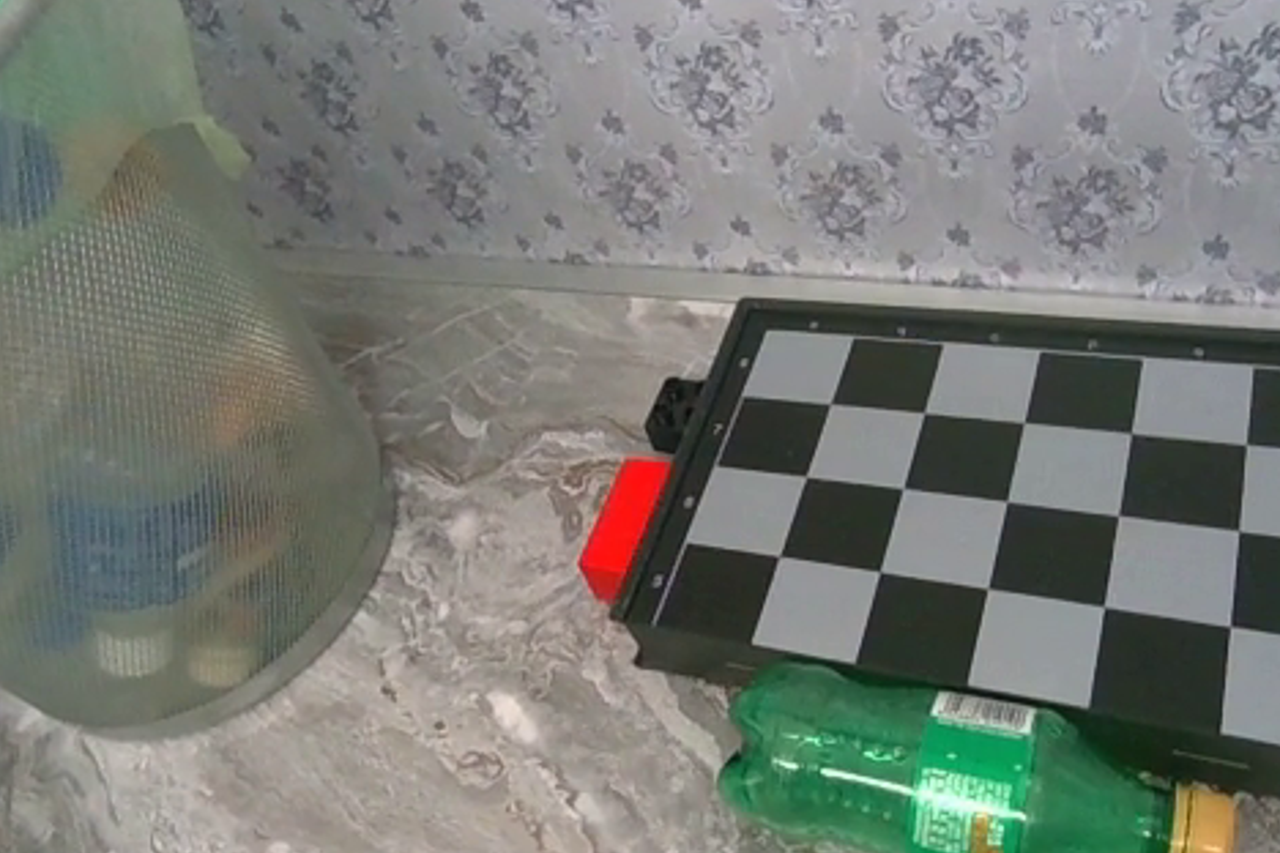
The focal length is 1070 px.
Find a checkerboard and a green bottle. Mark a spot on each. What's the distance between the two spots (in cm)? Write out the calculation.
Checkerboard: pixel (1237, 537), depth ~ 37.5 cm
Green bottle: pixel (950, 783), depth ~ 33.3 cm
Difference across the image ~ 13.8 cm
Depth difference = 37.5 - 33.3 = 4.2 cm
Total distance = sqrt(difference across the image**2 + depth difference**2) = sqrt(13.8**2 + 4.2**2) = 14.4 cm
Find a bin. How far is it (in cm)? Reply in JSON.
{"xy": [118, 501], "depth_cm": 38.0}
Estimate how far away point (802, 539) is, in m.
0.422
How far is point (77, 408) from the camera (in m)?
0.349
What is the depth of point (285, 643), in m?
0.482
